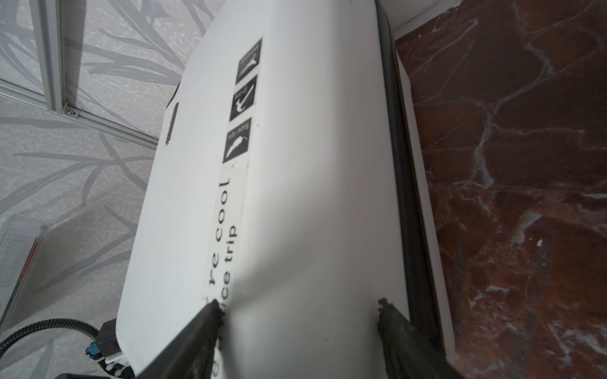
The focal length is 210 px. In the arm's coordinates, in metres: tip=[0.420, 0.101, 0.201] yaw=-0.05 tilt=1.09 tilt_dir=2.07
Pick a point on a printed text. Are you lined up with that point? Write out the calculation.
Printed text: pixel (223, 236)
Spot straight below the gripper: (293, 313)
Error right in the image: about -0.026 m
Error up in the image: about 0.033 m
Image right, in the arm's axes = (cos(yaw), sin(yaw)) = (cos(-0.05), sin(-0.05)) = (0.999, -0.050)
Image up, in the arm's axes = (-sin(yaw), cos(yaw)) = (0.050, 0.999)
Move = error right * image right + error up * image up = -0.026 * (0.999, -0.050) + 0.033 * (0.050, 0.999) = (-0.024, 0.034) m
Goal = tip + move = (0.420, 0.101) + (-0.024, 0.034) = (0.396, 0.135) m
Distance to move = sqrt((-0.024)^2 + 0.034^2) = 0.042 m
Lined up (within 0.02 m)? 0.042 >= 0.02, so no
